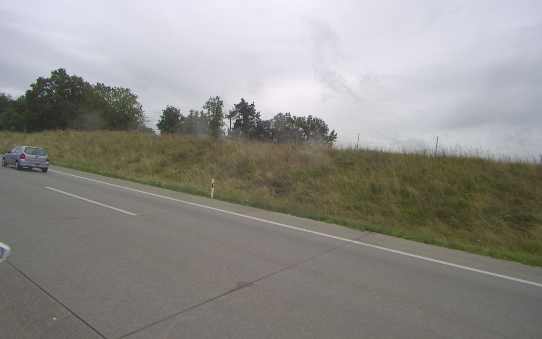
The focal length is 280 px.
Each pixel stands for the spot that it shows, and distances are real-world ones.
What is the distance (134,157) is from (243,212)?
74.6ft

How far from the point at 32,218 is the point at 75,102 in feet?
294

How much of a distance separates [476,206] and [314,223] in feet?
28.5

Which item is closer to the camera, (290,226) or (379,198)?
(290,226)

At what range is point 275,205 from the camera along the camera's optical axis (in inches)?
575

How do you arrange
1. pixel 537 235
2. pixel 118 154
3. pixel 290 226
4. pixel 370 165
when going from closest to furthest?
pixel 290 226 < pixel 537 235 < pixel 370 165 < pixel 118 154

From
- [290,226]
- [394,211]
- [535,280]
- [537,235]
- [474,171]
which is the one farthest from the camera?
[474,171]

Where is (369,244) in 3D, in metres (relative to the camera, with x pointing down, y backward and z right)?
(1.95, -8.39, 2.95)

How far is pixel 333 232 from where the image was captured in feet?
32.4

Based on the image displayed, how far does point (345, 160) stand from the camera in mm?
19156

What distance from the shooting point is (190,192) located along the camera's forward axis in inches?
700

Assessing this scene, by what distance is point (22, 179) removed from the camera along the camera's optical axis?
12.4 meters

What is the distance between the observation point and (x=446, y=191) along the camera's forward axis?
49.1 ft

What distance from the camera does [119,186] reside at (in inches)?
596

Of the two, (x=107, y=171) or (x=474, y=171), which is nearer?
(x=474, y=171)

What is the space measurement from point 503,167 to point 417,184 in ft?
14.9

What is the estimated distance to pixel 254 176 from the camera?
21.0 metres

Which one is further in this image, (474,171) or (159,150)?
(159,150)

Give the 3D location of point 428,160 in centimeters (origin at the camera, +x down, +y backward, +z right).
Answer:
(-103, -1741, 974)

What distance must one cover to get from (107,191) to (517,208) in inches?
738

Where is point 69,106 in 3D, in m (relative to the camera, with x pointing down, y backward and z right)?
(-16.21, -66.50, -48.35)

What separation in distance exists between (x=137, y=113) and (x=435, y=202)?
6526cm

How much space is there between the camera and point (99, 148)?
34968mm
